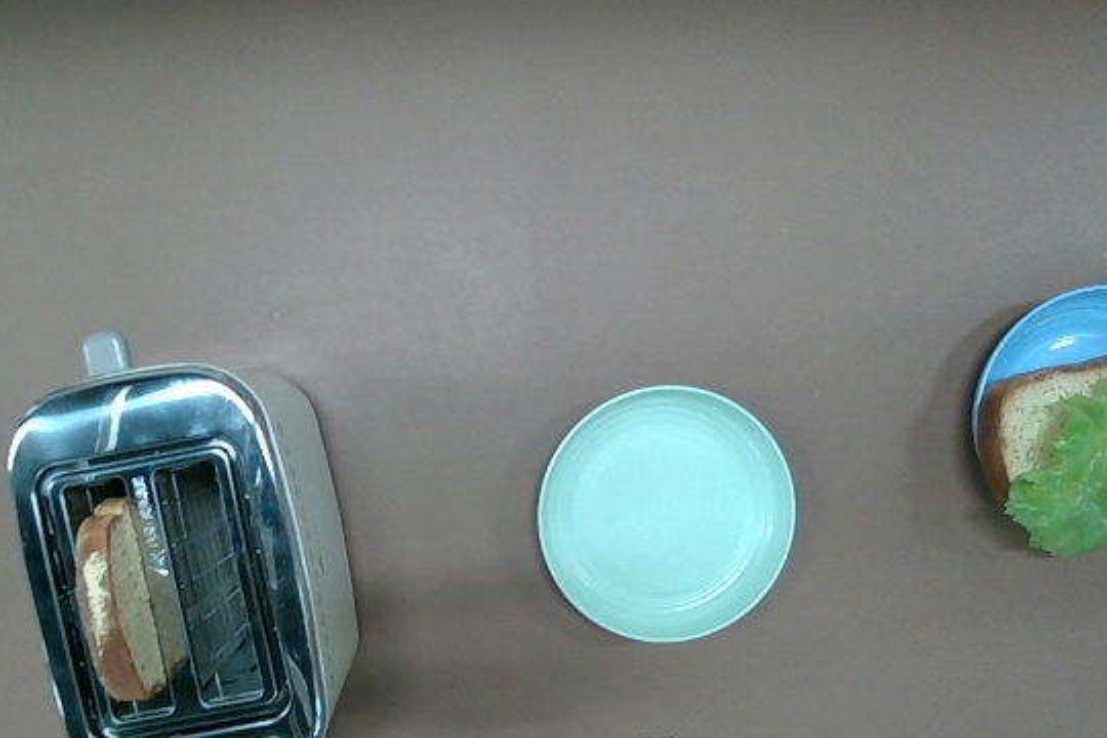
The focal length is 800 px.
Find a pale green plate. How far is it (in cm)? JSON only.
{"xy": [669, 513], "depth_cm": 62.2}
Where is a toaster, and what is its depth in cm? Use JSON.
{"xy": [275, 570], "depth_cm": 44.8}
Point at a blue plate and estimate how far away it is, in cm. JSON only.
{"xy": [1048, 335], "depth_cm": 61.0}
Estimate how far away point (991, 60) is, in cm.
60.4
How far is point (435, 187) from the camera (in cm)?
60.7
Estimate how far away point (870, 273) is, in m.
0.615
